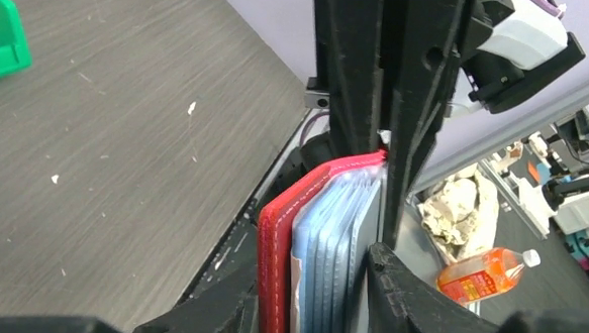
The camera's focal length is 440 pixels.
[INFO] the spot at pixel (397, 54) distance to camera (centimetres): 17.9
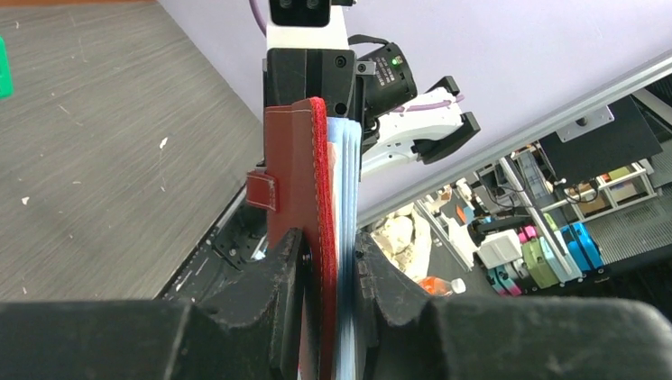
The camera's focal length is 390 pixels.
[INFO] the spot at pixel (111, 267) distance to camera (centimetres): 48.7
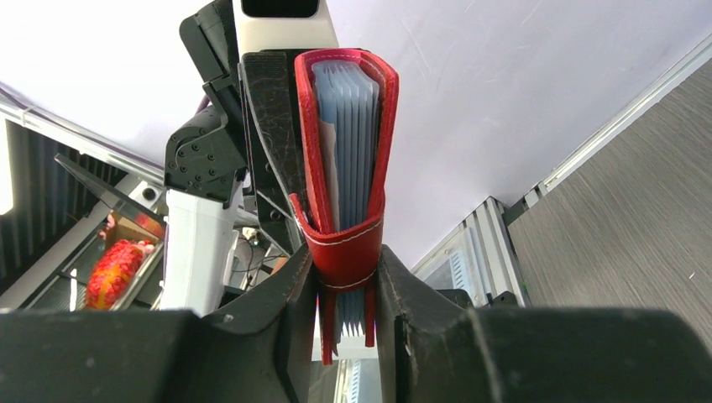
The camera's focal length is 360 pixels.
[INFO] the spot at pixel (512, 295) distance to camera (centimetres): 52.1
